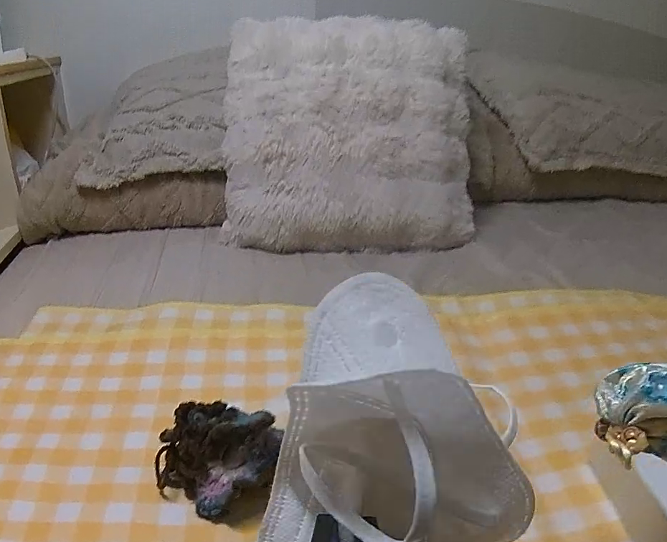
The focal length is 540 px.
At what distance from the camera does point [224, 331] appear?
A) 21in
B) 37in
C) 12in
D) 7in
A) 21in
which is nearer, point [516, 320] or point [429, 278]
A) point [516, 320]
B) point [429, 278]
A) point [516, 320]
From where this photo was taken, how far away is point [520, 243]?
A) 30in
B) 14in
A) 30in
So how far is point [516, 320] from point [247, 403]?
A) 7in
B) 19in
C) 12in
C) 12in
